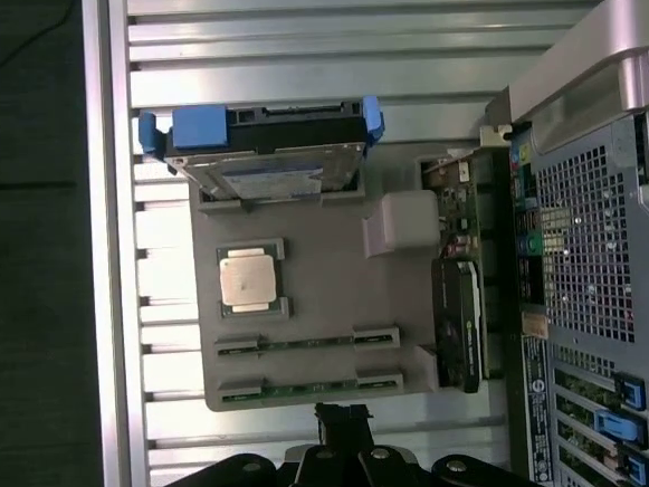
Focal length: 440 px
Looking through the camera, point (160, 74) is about 37.7 centimetres away.
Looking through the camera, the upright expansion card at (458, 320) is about 29.7 centimetres away.
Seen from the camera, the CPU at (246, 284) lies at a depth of 34.6 centimetres.
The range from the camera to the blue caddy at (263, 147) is 21.8 centimetres.
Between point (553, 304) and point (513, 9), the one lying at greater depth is point (513, 9).
